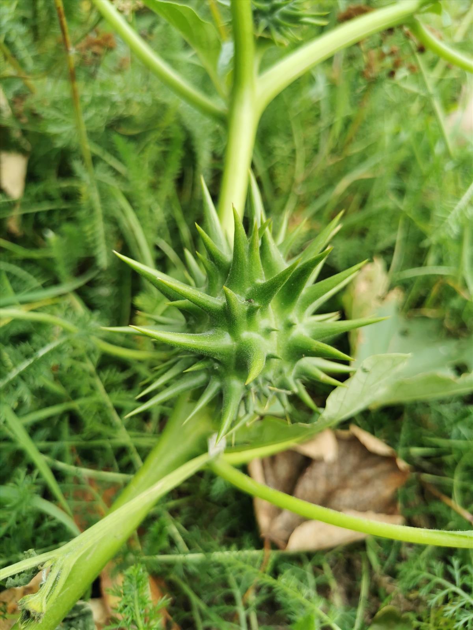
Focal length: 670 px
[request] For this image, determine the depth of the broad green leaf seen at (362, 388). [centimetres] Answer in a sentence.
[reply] From the lens, the broad green leaf seen at (362, 388) is about 17.4cm away.
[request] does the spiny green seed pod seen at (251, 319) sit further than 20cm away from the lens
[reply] no
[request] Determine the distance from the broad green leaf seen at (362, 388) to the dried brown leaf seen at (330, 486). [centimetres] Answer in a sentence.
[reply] The broad green leaf seen at (362, 388) and the dried brown leaf seen at (330, 486) are 5.1cm apart.
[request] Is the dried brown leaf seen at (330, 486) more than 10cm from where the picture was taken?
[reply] yes
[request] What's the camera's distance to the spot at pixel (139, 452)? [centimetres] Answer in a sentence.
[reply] The distance between the lens and the spot at pixel (139, 452) is 20.3cm.
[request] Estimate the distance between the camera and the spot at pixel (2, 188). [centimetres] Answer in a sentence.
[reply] The estimated depth of the spot at pixel (2, 188) from the camera is 21.0cm.
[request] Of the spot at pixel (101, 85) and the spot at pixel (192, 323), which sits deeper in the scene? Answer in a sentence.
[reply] Measured from the camera, the farther of the spot at pixel (101, 85) and the spot at pixel (192, 323) is the spot at pixel (101, 85).
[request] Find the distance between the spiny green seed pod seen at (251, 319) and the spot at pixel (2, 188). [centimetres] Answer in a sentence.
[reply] The straight-line distance between the spiny green seed pod seen at (251, 319) and the spot at pixel (2, 188) is 10.7cm.
